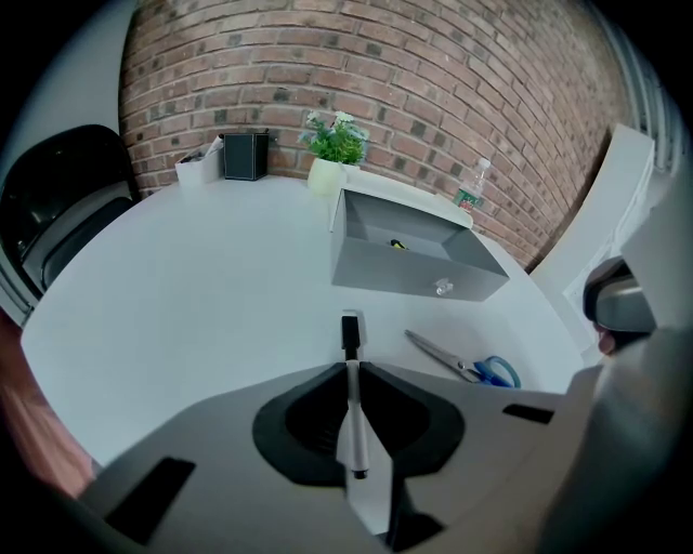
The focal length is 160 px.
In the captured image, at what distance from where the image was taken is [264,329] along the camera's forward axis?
0.373 ft

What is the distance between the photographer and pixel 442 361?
0.426 ft

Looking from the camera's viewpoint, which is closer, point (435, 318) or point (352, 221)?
point (435, 318)

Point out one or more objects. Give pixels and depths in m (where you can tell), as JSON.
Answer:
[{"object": "black pen holder", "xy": [245, 157], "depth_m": 0.295}, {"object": "box", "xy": [417, 265], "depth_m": 0.147}, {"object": "potted plant", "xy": [334, 152], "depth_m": 0.306}, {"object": "black chair", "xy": [54, 206]}, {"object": "white marker", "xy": [351, 417]}]

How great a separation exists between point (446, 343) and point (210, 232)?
31.3 centimetres

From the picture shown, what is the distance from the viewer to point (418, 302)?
0.585 feet

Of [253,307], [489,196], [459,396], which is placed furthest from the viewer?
[489,196]

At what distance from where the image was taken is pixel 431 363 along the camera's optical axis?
5.03 inches

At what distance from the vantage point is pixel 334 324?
0.13 m

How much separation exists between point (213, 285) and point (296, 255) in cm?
9.1

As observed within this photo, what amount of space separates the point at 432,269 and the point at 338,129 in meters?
0.33

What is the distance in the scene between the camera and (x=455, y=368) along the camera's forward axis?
0.400 feet

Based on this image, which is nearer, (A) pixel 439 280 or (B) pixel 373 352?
(B) pixel 373 352

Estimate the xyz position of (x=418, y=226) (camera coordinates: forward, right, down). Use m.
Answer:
(0.265, 0.120, -0.094)

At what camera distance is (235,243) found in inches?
6.70

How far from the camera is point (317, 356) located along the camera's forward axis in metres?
0.11

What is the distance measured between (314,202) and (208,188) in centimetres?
25.1

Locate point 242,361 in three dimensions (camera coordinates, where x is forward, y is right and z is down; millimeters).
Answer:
(92, -73, 55)
